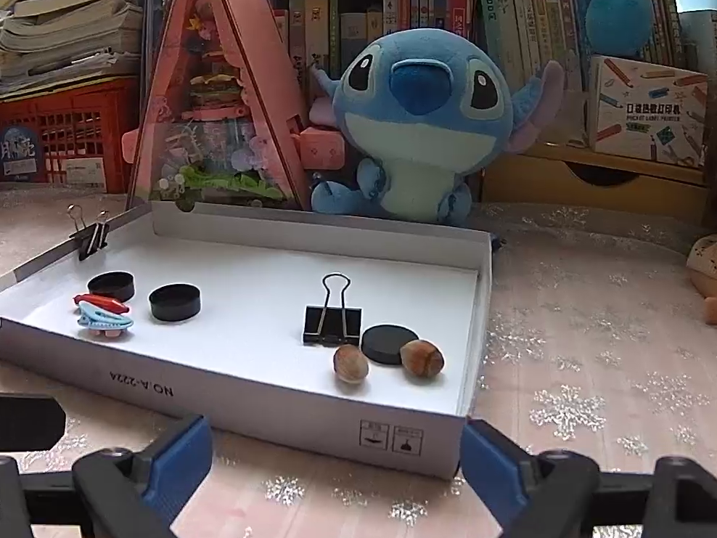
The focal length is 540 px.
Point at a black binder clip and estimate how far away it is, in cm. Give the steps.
Position in the image: (325, 325)
Edges: (306, 309), (360, 309)
Size in pixels = 360 − 306 = 54 px
Real size ≈ 3.2 cm
Distance from the camera = focal length × real size ÷ size in pixels = 540 × 3.2 ÷ 54 = 32.0 cm
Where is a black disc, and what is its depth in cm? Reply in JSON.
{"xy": [382, 341], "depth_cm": 30.8}
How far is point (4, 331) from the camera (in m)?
0.267
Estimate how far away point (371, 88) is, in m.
0.404
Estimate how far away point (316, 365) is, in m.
0.297
